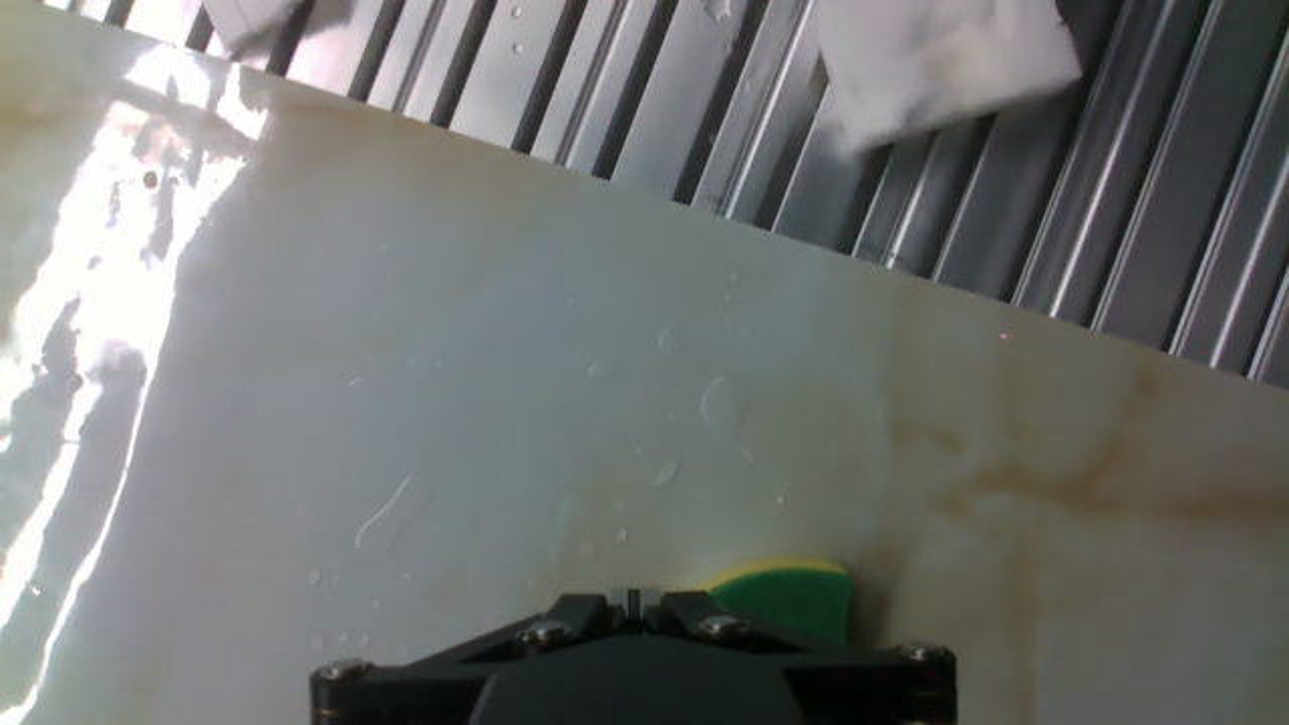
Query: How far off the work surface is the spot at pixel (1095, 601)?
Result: 0 mm
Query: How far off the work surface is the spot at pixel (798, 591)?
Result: 26 mm
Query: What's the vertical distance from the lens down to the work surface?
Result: 429 mm
